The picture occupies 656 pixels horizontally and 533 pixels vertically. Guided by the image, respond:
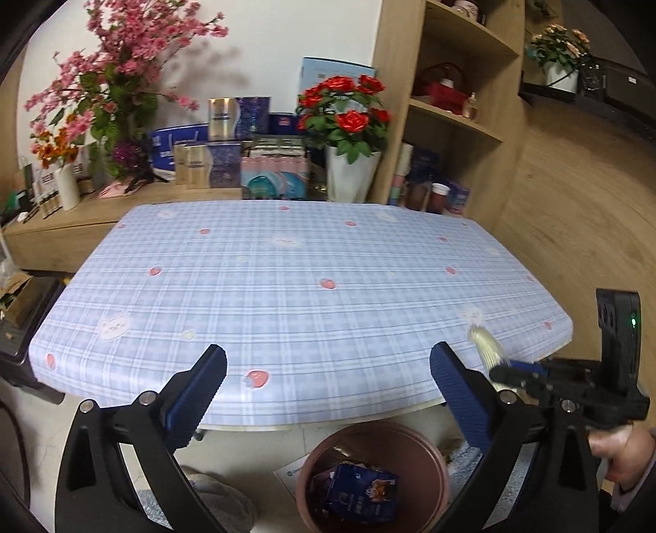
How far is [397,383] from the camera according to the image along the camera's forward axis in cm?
29.8

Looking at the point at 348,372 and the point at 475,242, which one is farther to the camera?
the point at 475,242

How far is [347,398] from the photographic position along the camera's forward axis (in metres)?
0.28

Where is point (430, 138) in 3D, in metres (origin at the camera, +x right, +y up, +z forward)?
(0.469, 0.601, 0.952)

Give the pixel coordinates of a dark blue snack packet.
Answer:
(361, 492)

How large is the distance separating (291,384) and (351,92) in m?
0.68

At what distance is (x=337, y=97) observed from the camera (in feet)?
1.82

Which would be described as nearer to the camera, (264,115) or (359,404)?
(359,404)

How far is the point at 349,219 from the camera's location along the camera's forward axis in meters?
0.66

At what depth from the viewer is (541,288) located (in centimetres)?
54.1

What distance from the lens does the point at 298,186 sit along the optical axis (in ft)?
2.31

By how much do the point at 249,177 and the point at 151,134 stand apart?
0.56m

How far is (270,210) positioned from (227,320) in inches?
15.15

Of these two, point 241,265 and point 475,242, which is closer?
point 241,265

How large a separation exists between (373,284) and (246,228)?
31.2 centimetres

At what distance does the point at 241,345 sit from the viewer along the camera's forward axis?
313 mm

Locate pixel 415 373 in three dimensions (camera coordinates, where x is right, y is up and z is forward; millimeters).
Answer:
(123, -138, 311)

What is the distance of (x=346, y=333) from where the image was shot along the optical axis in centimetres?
35.5

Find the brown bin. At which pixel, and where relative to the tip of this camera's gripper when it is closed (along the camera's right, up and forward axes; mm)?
[427, 463], offset (192, -330, 218)
